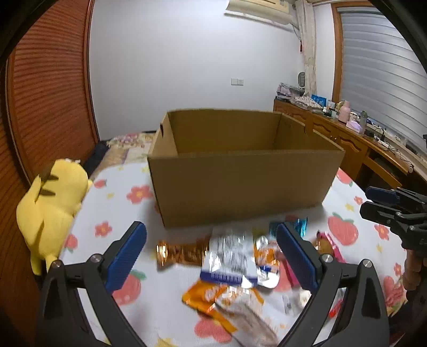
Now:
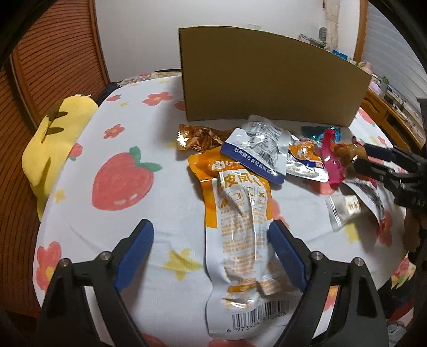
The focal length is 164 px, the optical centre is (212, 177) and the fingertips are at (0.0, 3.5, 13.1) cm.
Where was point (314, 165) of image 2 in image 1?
[269, 270]
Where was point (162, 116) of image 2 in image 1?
[144, 220]
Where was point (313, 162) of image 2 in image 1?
[270, 268]
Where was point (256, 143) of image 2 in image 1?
[226, 262]
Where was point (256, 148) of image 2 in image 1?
[228, 266]
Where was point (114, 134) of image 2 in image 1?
[103, 233]
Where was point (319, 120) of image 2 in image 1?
[290, 208]
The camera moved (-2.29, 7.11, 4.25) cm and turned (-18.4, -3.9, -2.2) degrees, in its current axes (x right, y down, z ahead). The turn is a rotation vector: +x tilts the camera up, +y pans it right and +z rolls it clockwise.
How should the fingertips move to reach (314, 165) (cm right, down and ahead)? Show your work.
In image 1: (269, 270)
Lens distortion: too large to triangulate
Depth by eye ≈ 14.8 cm
Right of the camera ≈ 10.7 cm
Down from the camera ≈ -1.3 cm
From the fingertips = (right, down, depth) - fingertips = (10.7, -1.3, 14.8) - (0.0, 3.5, 13.1) = (10.7, -4.8, 1.7) cm
Between the fingers? no
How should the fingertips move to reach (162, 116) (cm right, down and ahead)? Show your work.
In image 1: (144, 220)
Lens distortion: too large to triangulate
Depth by eye ≈ 21.6 cm
Right of the camera ≈ -7.1 cm
Down from the camera ≈ -8.7 cm
From the fingertips = (right, down, depth) - fingertips = (-7.1, -8.7, 21.6) - (0.0, 3.5, 13.1) = (-7.1, -12.2, 8.5) cm
Between the fingers? no
